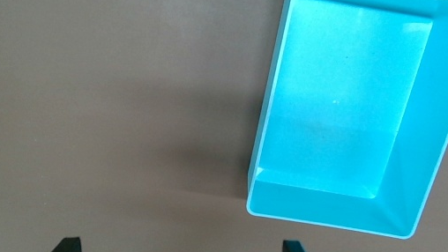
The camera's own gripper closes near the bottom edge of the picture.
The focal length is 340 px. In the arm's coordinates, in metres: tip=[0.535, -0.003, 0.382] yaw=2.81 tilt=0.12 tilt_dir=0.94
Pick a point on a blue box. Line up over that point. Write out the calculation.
Blue box: pixel (444, 114)
Spot straight below the gripper: (207, 106)
Offset right in the image ≈ 0.318 m
Offset up in the image ≈ 0.002 m
Image right, in the arm's axes = (cos(yaw), sin(yaw)) = (cos(2.81), sin(2.81)) = (-0.946, 0.326)
Image up, in the arm's axes = (-sin(yaw), cos(yaw)) = (-0.326, -0.946)
Move = offset right × image right + offset up × image up = 0.318 × (-0.946, 0.326) + 0.002 × (-0.326, -0.946) = (-0.301, 0.102) m
New position = tip + move = (0.535, -0.003) + (-0.301, 0.102) = (0.234, 0.099) m
Length of the move = √((-0.301)² + 0.102²) = 0.318 m
Lined up before moving (within 0.02 m)? 0.318 ≥ 0.02, so no
